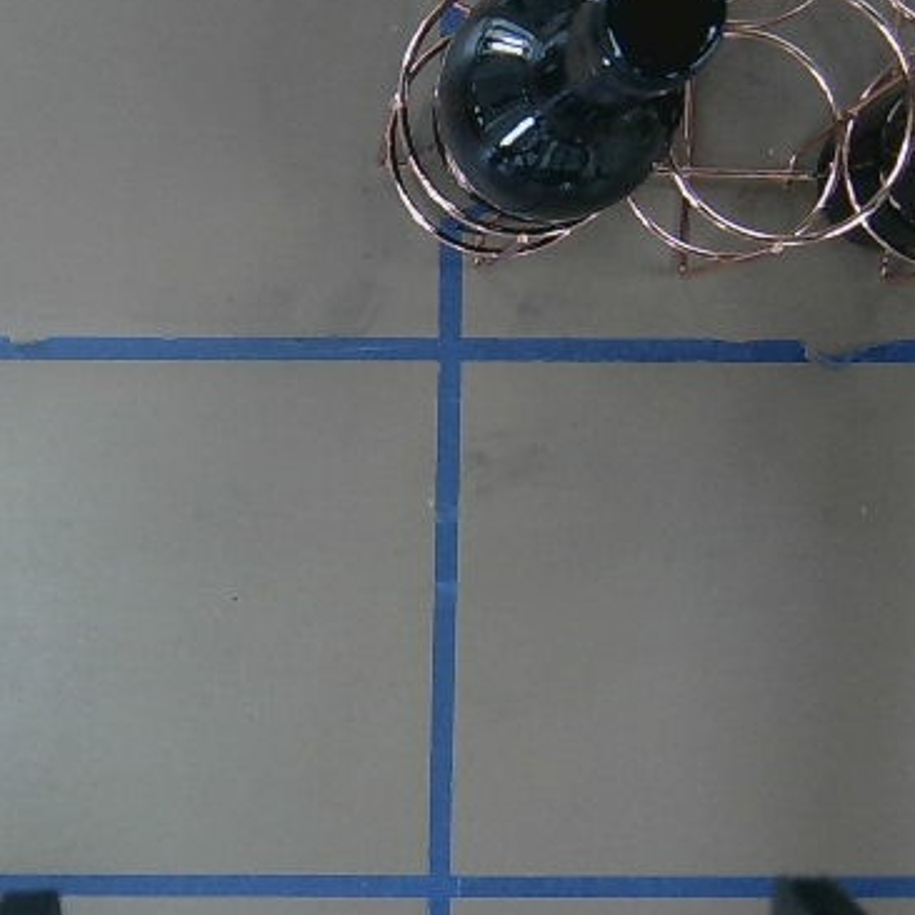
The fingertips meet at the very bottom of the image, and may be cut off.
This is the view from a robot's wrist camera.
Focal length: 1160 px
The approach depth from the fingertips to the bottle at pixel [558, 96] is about 6.2 in.
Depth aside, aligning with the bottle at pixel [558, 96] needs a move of 1.9 in to the right and 5.8 in up.
